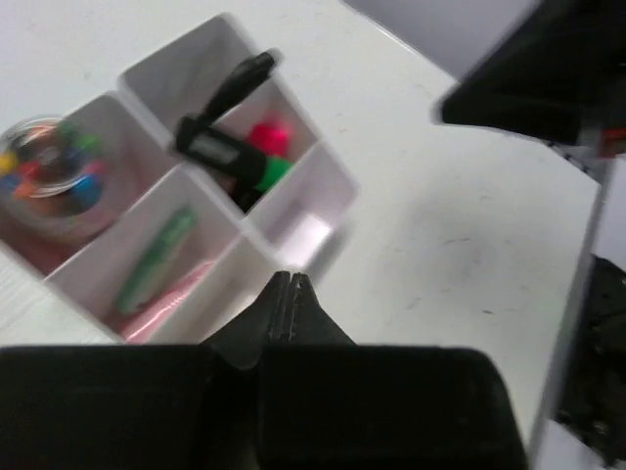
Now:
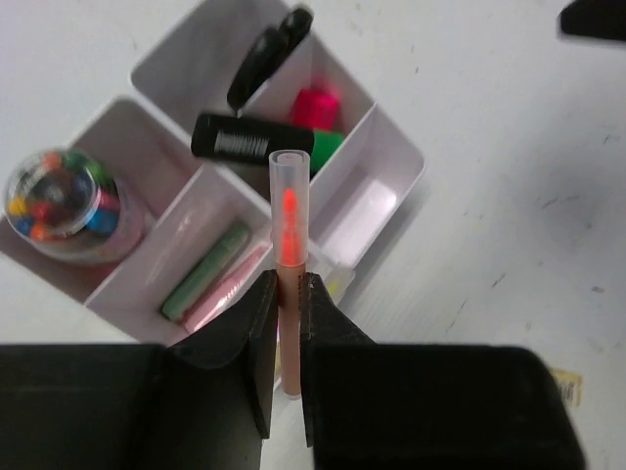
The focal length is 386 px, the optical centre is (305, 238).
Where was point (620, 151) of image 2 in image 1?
[493, 207]
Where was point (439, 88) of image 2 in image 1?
[361, 146]
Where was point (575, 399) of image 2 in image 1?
hidden
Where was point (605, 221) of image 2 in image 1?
[489, 259]
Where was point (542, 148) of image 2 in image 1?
[440, 200]
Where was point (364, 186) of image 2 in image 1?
[299, 219]
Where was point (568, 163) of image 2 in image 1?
[459, 212]
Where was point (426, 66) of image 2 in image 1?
[351, 128]
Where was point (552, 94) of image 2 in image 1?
[444, 161]
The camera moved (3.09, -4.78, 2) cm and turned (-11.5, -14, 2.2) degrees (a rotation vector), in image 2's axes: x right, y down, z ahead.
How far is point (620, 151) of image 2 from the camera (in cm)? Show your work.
Same point in image 1: (493, 207)
Lens distortion: small
Corrected for the turn = (493, 207) rotated by (11.5, 14, -2.2) degrees = (638, 102)
Parallax in y = 102 − 151 = -49 px
Pixels from centre = 102 − 238 = -136 px
Depth = (focal length × move down − pixels from centre × move ahead) / parallax = (386 × (-4.78) − (-136) × 2) / (-49) = (-1845.08 − (-272)) / (-49) = -1573.08 / (-49) = 32.1 cm
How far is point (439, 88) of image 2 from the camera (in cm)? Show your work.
Same point in image 1: (361, 146)
Lens distortion: small
Corrected for the turn = (361, 146) rotated by (11.5, 14, -2.2) degrees = (466, 44)
Parallax in y = 44 − 88 = -44 px
Pixels from centre = 44 − 238 = -194 px
Depth = (focal length × move down − pixels from centre × move ahead) / parallax = (386 × (-4.78) − (-194) × 2) / (-44) = (-1845.08 − (-388)) / (-44) = -1457.08 / (-44) = 33.1 cm
